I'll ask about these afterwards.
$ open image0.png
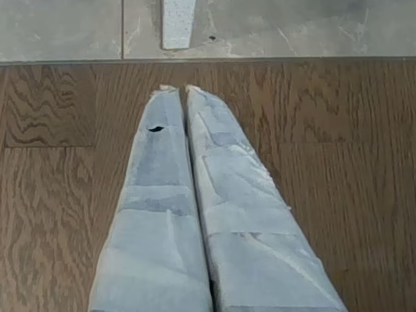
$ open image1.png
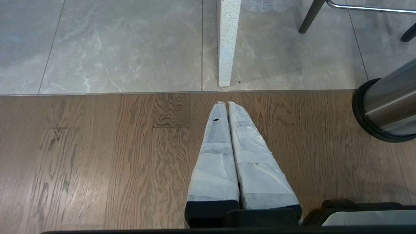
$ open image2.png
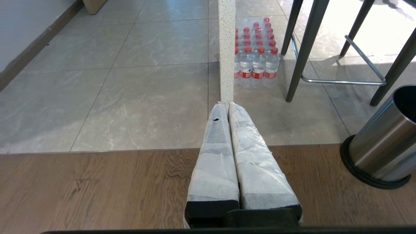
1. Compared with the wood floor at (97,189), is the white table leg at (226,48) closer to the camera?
yes
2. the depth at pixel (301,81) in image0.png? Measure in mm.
782
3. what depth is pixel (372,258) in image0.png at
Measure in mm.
721
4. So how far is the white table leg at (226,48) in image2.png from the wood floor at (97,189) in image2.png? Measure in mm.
709
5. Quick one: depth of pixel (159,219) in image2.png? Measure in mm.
732
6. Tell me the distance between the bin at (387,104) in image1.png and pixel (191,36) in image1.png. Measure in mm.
712
